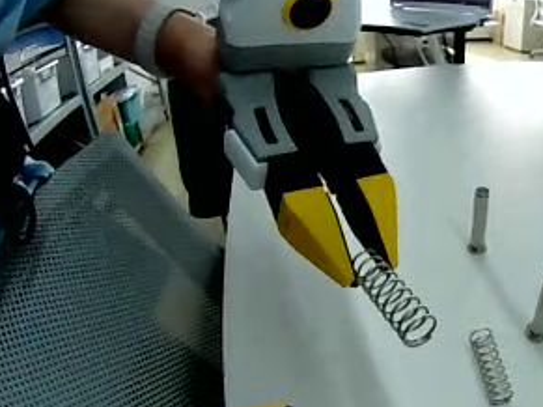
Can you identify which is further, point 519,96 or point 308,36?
point 519,96

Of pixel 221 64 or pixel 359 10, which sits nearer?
pixel 359 10

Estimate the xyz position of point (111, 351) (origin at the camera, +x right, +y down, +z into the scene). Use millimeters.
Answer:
(-116, 93, 241)

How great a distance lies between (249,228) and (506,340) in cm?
25.7

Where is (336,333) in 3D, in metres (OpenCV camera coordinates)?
(0.042, 0.090, 0.262)

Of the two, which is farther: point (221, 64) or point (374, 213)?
point (221, 64)

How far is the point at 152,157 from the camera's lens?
287.4 cm

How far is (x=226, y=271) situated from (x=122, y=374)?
137 millimetres

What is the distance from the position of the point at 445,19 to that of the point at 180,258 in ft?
2.580

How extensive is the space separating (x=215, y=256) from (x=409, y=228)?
189 millimetres

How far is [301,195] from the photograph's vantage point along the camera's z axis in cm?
18.2

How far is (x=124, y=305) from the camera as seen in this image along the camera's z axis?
27.5 centimetres

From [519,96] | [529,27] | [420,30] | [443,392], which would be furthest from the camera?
[529,27]

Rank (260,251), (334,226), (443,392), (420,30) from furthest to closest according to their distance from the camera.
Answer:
(420,30)
(260,251)
(443,392)
(334,226)

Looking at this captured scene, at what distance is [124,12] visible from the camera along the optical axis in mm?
289

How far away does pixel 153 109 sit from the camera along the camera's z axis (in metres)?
3.603

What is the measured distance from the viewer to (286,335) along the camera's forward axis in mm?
272

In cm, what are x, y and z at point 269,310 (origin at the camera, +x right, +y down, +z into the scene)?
(-0.4, 8.0, 29.5)

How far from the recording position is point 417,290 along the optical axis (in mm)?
275

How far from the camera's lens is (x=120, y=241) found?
0.304 meters

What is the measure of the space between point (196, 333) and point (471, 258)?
0.239 m

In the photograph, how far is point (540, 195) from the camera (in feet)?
1.101

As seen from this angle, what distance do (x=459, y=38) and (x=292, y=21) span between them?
918 millimetres
